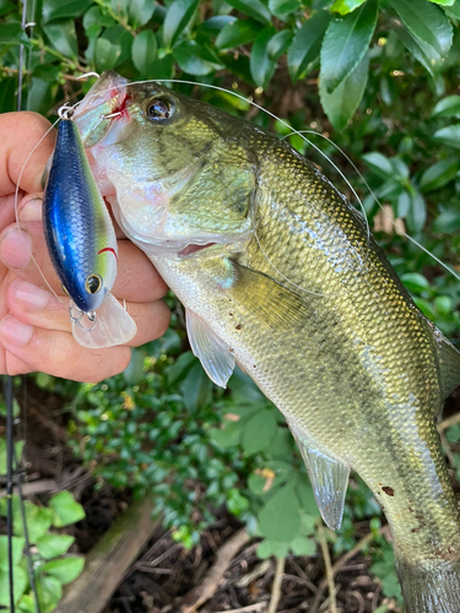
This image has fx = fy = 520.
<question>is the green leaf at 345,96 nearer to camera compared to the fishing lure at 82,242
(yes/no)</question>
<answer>No</answer>
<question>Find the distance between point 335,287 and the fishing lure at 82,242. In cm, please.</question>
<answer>About 10.6 centimetres</answer>
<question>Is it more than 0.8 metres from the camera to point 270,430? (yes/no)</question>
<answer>No</answer>
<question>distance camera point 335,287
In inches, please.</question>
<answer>About 8.5 inches</answer>
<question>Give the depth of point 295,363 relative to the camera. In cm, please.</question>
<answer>About 22.5 centimetres</answer>
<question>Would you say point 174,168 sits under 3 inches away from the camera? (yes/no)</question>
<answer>No</answer>
